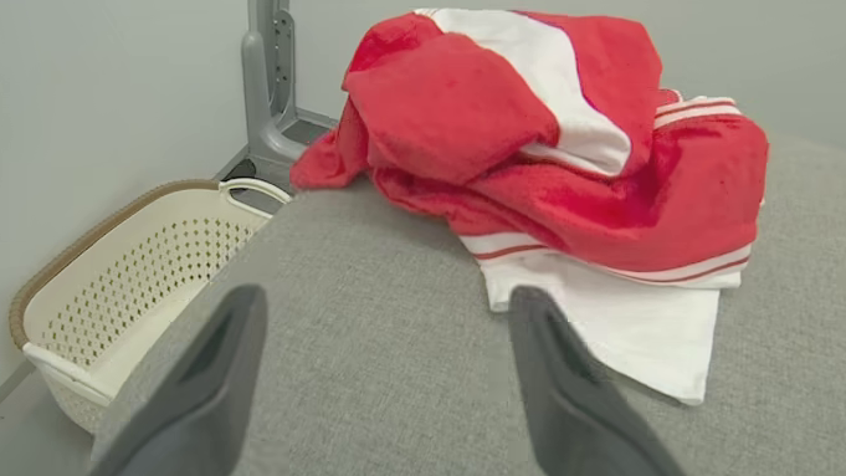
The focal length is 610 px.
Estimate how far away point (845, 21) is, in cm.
66.3
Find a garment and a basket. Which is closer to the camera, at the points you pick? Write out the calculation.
Garment: pixel (555, 157), depth ≈ 30.1 cm
Basket: pixel (133, 269), depth ≈ 69.7 cm
Depths: 30.1 < 69.7
Closer: garment
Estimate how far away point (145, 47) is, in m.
0.644
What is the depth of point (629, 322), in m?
0.297
